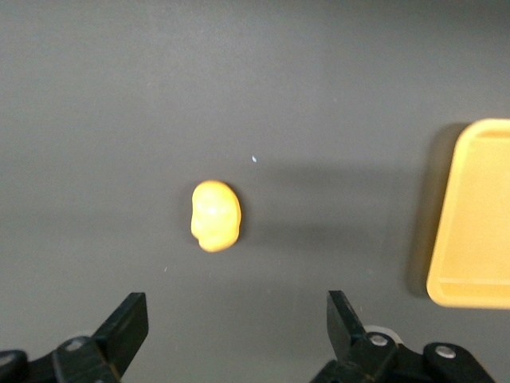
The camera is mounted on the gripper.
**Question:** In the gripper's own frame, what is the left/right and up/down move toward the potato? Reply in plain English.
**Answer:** For the TCP to aim directly at the potato, the required in-plane correction is 43 mm left and 16 mm up.

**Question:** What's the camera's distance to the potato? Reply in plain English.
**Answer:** The photo places the potato at a depth of 389 mm.

